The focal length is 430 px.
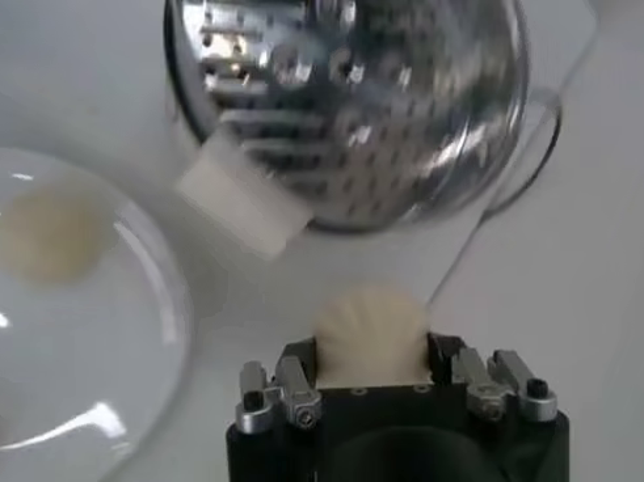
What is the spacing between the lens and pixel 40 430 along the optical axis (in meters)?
0.407

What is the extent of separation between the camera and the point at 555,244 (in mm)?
678

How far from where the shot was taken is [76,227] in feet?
1.373

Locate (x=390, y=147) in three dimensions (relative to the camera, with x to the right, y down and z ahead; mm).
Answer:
(63, -86, 397)

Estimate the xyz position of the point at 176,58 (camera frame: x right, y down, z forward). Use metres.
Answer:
(-0.106, -0.134, 0.326)

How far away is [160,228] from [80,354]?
140 mm

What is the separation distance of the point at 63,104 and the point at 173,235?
159 mm

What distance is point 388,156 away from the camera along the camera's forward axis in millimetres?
396

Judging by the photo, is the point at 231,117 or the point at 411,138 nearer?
the point at 231,117

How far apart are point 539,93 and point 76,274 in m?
0.686

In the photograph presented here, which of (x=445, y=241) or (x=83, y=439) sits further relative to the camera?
(x=445, y=241)

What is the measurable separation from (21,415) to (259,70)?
1.219 feet

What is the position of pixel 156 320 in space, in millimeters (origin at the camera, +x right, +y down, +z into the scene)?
(-165, 80, 443)

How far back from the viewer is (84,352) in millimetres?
423

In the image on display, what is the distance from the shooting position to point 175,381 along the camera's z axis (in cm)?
44.6

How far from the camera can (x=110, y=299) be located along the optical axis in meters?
0.432

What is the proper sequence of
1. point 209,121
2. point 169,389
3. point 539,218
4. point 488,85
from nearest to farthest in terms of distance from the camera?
point 209,121
point 488,85
point 169,389
point 539,218

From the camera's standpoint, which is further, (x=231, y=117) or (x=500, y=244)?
(x=500, y=244)

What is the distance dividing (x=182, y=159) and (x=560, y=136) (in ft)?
1.917

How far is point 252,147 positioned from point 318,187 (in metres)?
0.063

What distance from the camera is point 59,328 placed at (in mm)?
416

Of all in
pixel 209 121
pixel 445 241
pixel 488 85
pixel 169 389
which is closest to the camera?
pixel 209 121

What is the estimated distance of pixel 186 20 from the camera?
0.333m
